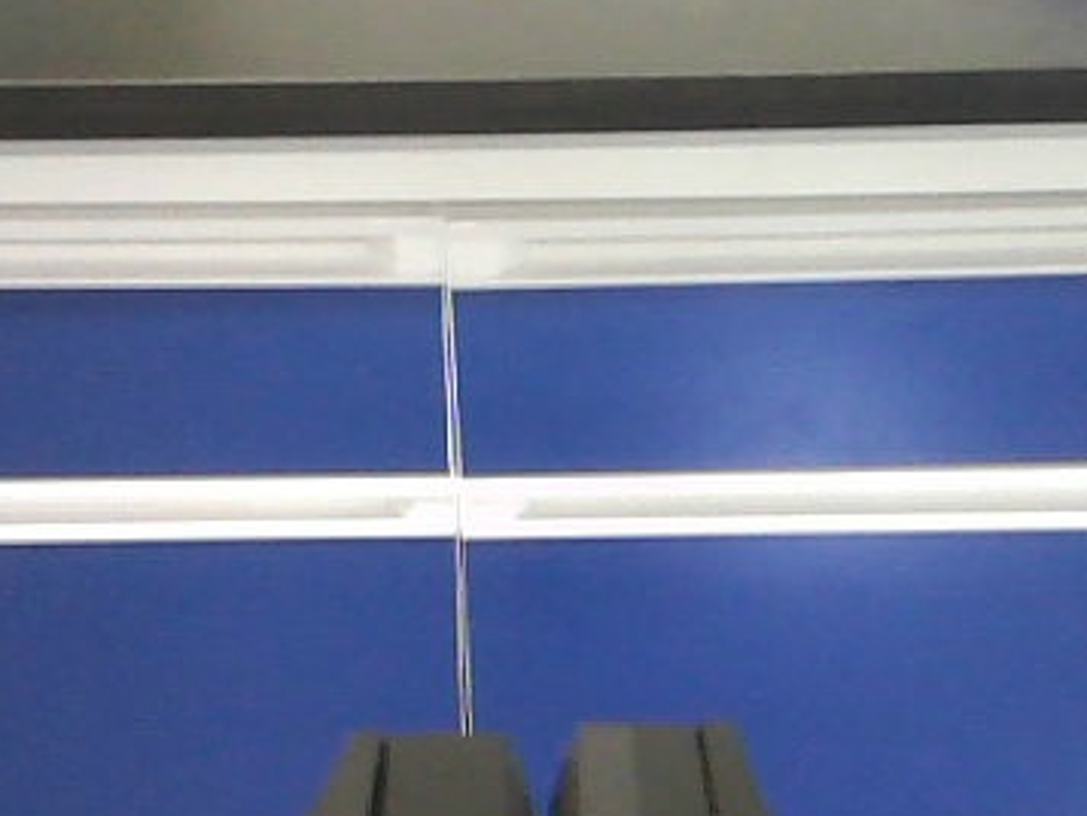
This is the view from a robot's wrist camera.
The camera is 23.0 centimeters above the work surface.
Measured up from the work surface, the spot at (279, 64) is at 0.0 centimeters.
